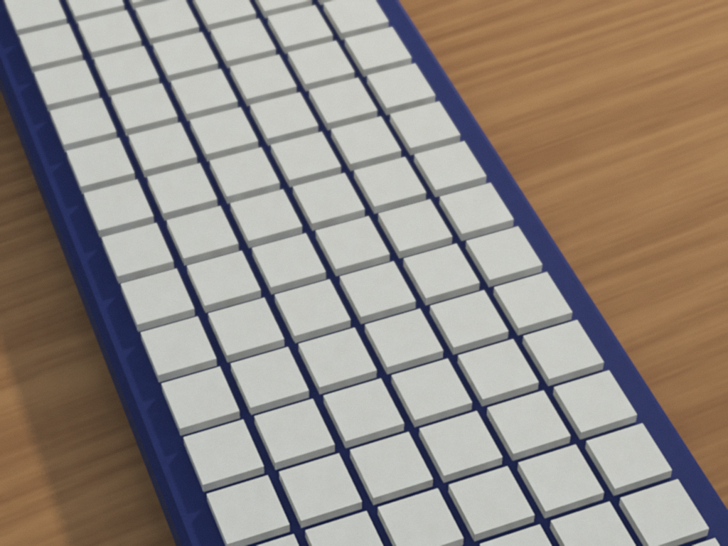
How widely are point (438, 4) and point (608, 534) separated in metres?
0.230

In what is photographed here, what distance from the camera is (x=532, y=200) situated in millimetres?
543

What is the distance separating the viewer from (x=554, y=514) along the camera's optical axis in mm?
447

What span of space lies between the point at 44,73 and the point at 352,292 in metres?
0.131

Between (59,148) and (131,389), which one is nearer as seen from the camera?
(131,389)

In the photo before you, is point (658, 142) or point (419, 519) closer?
point (419, 519)

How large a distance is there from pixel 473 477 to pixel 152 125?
15.9 cm

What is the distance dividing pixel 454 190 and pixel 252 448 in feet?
0.363

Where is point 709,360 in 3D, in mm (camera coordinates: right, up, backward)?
(95, -24, -500)

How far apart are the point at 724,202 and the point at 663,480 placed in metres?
0.119

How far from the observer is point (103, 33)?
569 millimetres

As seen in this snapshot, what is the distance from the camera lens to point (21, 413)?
1.594 feet

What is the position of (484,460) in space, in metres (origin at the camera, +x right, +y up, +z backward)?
(0.030, -0.047, -0.455)

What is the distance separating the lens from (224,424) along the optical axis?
18.34 inches

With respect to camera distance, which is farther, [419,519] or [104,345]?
[104,345]

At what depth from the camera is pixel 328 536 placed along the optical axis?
43.9cm

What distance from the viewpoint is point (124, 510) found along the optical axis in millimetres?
464

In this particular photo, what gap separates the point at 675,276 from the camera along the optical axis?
52.2cm

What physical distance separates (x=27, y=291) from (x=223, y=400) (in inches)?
3.23

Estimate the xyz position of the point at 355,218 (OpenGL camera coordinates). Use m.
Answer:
(-0.002, 0.016, -0.517)

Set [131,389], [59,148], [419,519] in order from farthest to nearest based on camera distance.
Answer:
[59,148]
[131,389]
[419,519]

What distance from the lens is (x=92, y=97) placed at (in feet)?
1.804

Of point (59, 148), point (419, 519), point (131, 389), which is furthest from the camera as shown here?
point (59, 148)
